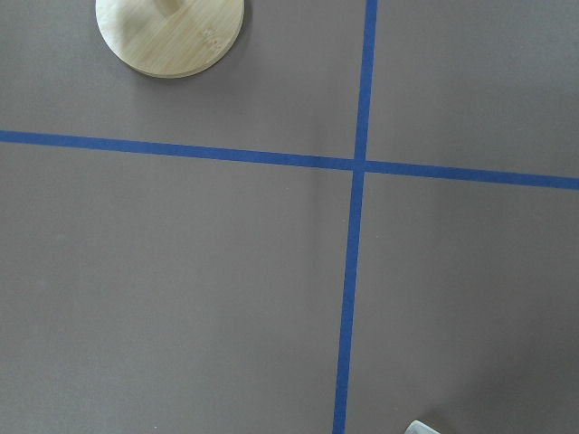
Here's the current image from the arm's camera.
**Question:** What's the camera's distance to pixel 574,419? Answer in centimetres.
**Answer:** 34.8

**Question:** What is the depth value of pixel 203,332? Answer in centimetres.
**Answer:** 35.7

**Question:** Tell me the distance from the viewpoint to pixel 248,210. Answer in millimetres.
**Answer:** 362

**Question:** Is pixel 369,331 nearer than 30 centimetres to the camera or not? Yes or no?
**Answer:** no

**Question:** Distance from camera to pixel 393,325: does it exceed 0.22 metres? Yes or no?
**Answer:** yes

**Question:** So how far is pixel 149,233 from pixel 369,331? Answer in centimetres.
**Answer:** 20.5

